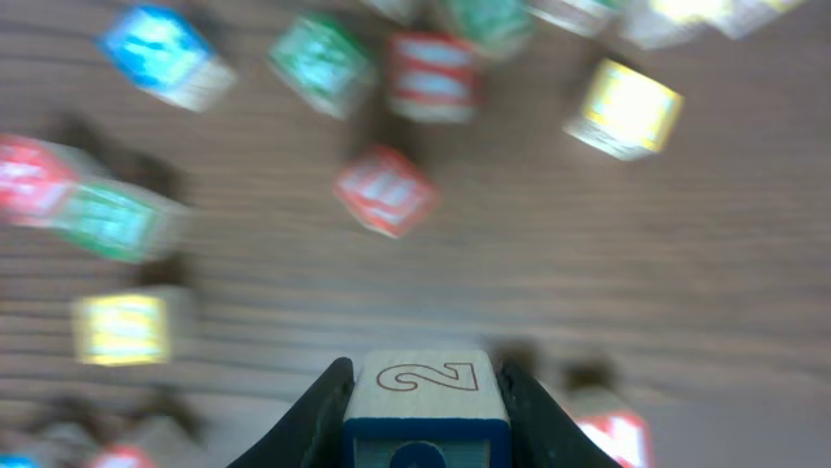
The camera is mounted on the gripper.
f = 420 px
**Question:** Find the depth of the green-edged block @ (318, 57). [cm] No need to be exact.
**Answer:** Around 19 cm

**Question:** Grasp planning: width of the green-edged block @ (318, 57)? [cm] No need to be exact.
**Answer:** Around 4 cm

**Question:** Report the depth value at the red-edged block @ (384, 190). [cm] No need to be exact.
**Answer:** Around 19 cm

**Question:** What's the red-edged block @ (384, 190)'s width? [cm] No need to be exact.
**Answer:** Around 3 cm

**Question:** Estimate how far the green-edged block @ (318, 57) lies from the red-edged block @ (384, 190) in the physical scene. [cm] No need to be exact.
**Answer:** Around 7 cm

